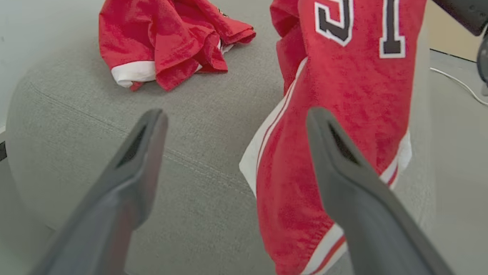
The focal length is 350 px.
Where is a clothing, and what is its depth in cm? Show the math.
Pixel: (166, 31)
Edge pixels: (100, 13), (226, 64)
Apparent span = sqrt((226 - 100)^2 + (64 - 13)^2) = 136 px
Real span ≈ 16.8 cm
Depth = focal length * real span / apparent span = 350 * 16.8 / 136 = 43.2 cm
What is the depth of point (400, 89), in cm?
18.3
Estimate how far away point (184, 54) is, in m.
0.406
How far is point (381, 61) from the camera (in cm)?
18.6
